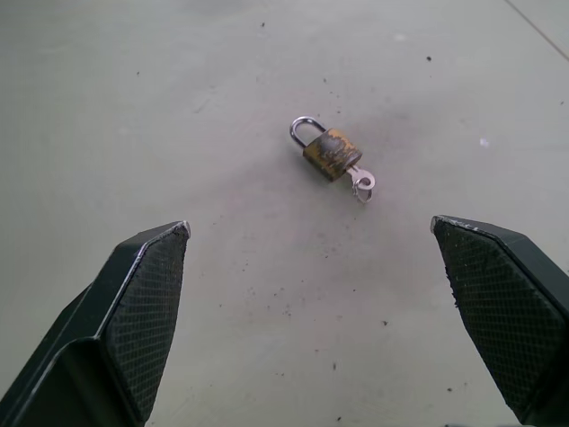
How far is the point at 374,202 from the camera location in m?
0.195

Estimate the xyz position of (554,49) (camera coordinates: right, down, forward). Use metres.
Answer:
(0.194, -0.118, 0.254)

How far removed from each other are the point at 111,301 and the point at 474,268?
0.077m

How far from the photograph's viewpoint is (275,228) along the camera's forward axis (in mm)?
187

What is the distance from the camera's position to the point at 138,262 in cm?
6.9

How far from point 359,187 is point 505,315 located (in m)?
0.127

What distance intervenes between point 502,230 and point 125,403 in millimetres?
84

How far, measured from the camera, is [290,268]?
177 millimetres

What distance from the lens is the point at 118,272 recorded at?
0.067 m

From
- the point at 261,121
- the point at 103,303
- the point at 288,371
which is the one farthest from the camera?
the point at 261,121

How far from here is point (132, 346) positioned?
0.064 metres

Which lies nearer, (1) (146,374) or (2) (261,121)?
(1) (146,374)

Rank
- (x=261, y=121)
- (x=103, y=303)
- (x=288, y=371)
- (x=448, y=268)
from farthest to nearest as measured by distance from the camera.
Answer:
(x=261, y=121) > (x=288, y=371) > (x=448, y=268) > (x=103, y=303)

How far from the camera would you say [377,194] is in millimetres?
197

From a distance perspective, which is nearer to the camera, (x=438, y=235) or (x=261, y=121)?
(x=438, y=235)

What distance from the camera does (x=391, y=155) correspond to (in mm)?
208

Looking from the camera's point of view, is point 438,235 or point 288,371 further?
point 288,371

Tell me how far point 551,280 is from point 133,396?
79 millimetres

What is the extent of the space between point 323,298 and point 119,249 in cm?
11.4

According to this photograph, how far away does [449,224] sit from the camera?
0.094 meters

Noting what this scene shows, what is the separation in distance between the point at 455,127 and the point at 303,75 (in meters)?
0.101

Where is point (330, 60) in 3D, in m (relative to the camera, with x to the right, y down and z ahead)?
(0.031, -0.104, 0.241)

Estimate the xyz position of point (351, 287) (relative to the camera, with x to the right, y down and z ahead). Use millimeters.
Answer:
(32, 35, 171)
